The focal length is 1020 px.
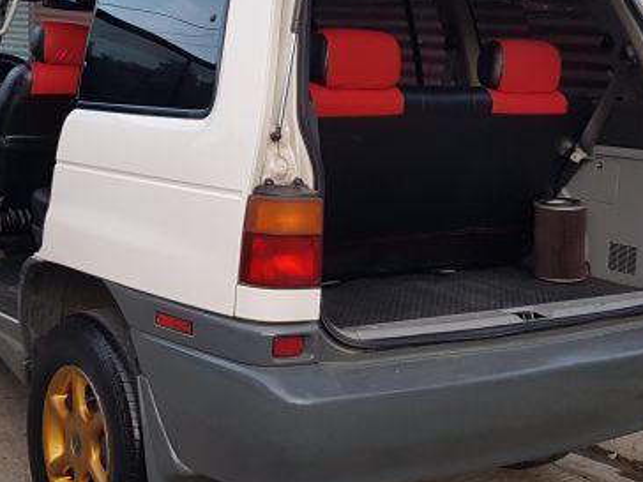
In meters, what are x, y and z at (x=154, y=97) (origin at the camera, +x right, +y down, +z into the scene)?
(-0.47, -0.41, 2.85)

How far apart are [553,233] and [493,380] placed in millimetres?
1189

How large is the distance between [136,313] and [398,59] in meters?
1.11

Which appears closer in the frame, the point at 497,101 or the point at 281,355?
the point at 281,355

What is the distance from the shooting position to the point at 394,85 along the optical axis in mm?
3228

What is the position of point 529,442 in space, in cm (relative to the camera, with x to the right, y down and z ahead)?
(55, 53, 275)

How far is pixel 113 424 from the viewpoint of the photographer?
2.82m

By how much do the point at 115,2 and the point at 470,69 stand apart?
1.56 m

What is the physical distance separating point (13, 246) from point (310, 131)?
2.34 meters

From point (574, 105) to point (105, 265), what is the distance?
1.93m

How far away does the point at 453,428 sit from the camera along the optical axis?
102 inches

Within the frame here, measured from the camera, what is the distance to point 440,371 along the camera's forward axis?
2611 millimetres

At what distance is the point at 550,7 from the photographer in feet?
12.8

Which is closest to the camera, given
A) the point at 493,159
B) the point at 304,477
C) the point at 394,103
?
the point at 304,477

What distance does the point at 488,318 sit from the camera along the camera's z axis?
2.95 m

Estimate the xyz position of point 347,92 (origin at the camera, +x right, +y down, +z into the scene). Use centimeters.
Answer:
(8, -45, 303)

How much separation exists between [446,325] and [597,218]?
1.18 m

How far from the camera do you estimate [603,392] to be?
287 centimetres

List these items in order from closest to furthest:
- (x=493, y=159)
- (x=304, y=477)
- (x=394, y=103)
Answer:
1. (x=304, y=477)
2. (x=394, y=103)
3. (x=493, y=159)

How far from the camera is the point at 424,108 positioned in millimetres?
3443

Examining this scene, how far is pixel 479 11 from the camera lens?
408 centimetres

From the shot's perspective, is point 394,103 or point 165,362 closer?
point 165,362

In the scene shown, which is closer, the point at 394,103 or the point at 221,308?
the point at 221,308
